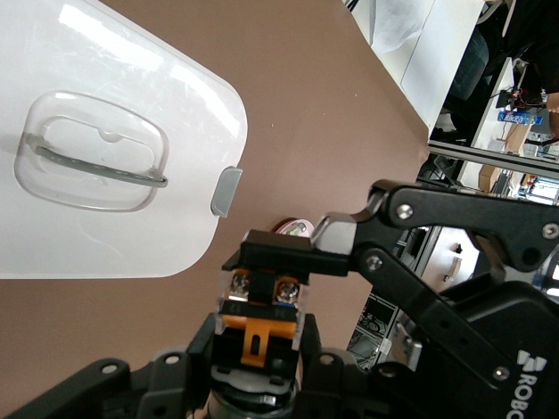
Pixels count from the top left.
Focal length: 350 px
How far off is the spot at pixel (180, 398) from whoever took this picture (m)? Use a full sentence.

The spot at pixel (180, 398) lies at roughly 0.089 meters from the camera.

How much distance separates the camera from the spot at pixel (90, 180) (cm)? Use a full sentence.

The spot at pixel (90, 180) has a depth from the camera of 30.7 centimeters.

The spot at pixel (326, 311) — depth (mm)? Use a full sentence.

The range from the camera to the spot at pixel (326, 311) is 1128 millimeters.

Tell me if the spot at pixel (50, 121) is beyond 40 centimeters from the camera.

No

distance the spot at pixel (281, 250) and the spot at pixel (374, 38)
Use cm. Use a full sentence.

The straight-line distance between the spot at pixel (281, 250) and the spot at pixel (374, 38) is 84.4 centimeters.

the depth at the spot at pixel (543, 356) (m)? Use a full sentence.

In camera coordinates, the spot at pixel (543, 356) has a depth of 0.097 meters.

